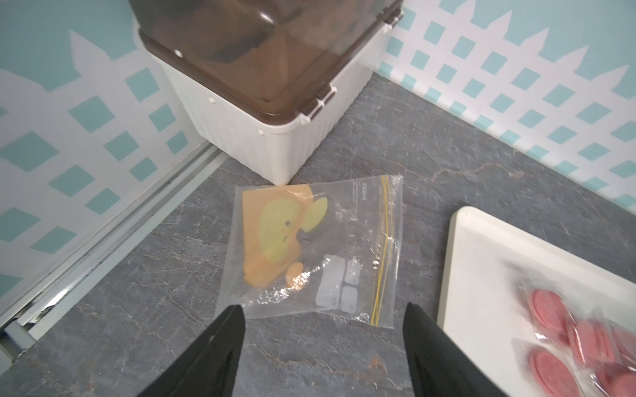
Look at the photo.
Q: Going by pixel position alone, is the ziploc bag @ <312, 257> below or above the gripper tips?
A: above
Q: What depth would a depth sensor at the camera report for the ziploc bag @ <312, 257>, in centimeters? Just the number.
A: 28.6
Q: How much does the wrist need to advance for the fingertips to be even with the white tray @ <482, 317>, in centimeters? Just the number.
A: 12.1
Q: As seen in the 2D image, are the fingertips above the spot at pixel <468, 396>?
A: yes
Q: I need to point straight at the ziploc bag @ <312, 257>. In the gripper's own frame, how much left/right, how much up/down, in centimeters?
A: 1.1 to the left; 11.1 down
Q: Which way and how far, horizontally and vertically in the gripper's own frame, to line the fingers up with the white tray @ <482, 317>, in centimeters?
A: 20.3 to the right; 17.0 down
